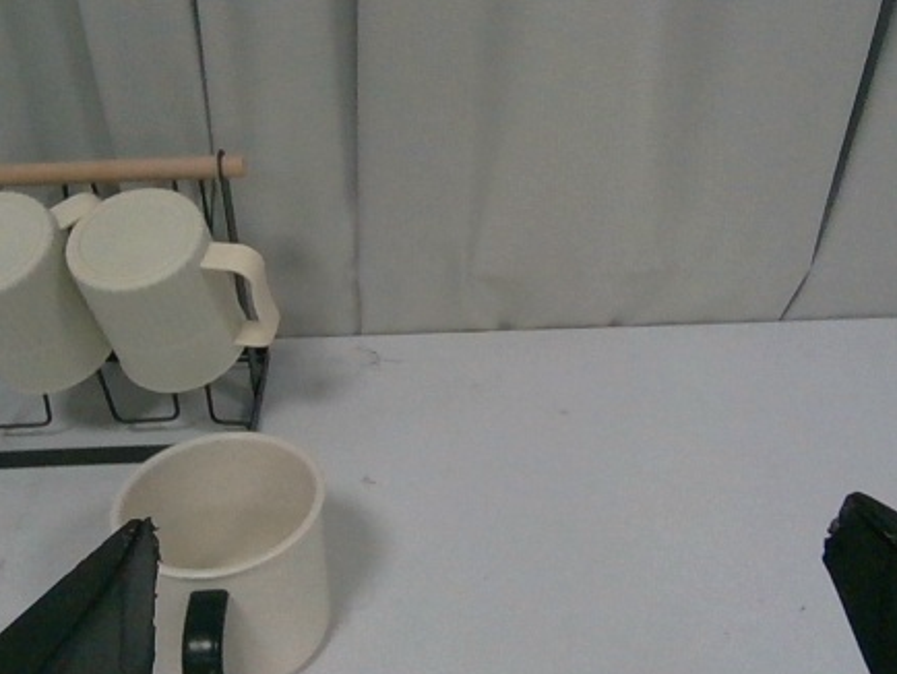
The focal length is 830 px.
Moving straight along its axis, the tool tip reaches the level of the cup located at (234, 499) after 248 millimeters.
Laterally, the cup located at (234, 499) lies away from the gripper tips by 90 millimeters left.
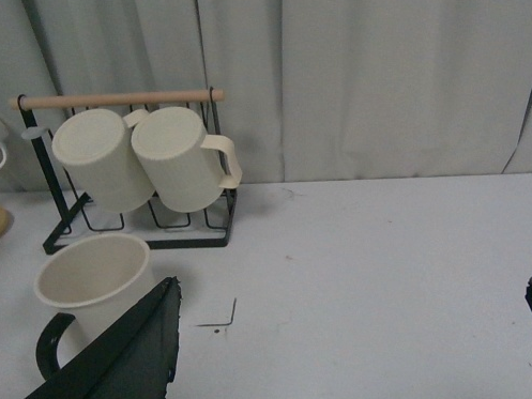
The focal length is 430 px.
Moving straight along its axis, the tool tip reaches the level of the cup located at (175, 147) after 311 millimeters.
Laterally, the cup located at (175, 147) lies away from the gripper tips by 136 millimeters left.
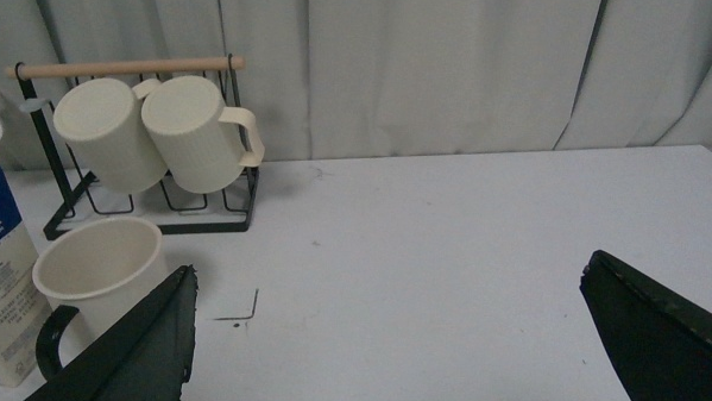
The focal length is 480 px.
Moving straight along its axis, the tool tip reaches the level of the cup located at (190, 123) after 309 millimeters.
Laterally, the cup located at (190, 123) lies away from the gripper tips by 136 millimeters left.
